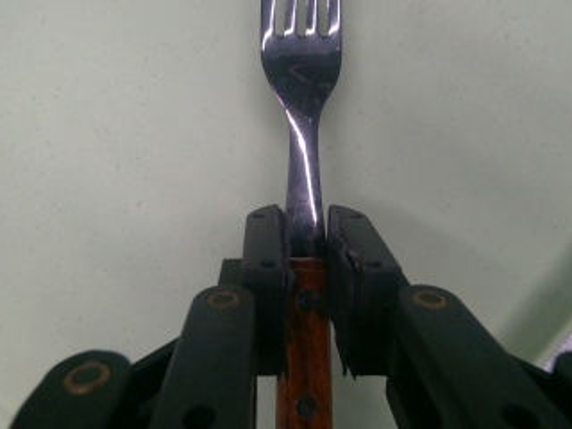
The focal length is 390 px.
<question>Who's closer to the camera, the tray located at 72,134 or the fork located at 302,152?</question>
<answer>The fork.</answer>
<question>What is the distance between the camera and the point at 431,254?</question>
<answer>5.0 inches.</answer>
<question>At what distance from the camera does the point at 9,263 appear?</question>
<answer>5.3 inches.</answer>
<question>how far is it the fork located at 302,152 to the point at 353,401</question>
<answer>3.4 inches.</answer>
